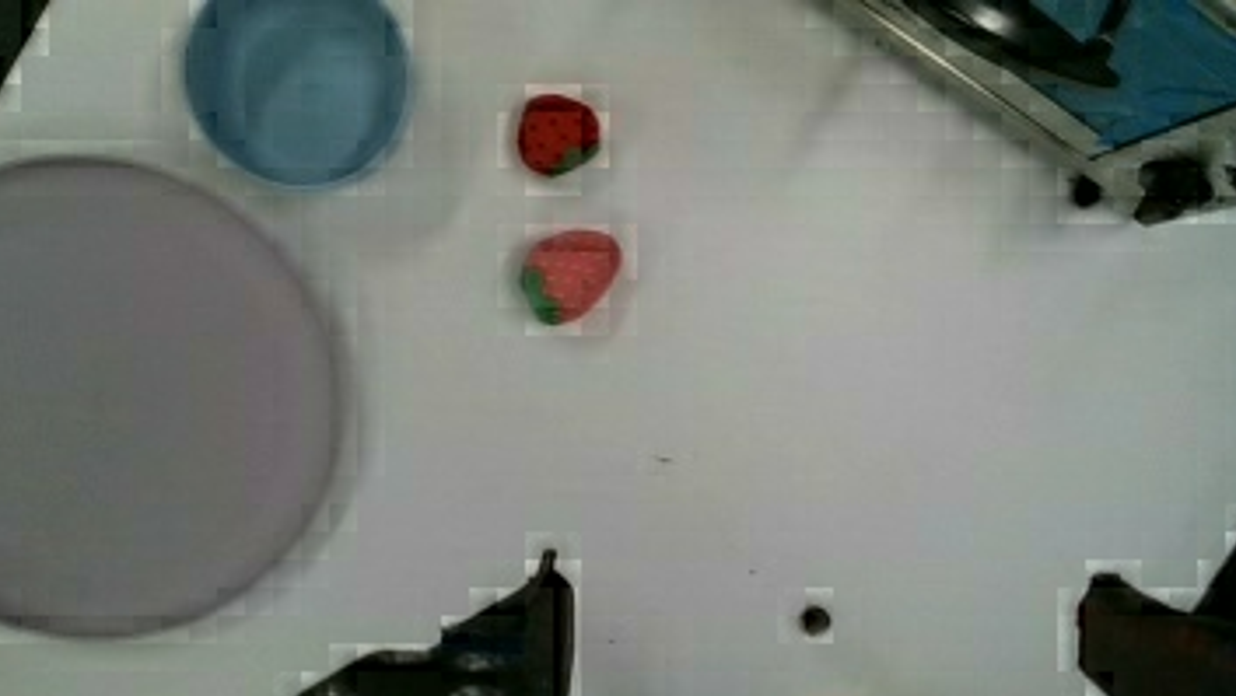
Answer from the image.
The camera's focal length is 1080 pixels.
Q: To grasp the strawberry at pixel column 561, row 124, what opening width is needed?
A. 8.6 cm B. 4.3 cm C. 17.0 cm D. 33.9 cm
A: B
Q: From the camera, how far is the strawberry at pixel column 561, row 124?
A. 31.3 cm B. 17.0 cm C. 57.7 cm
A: C
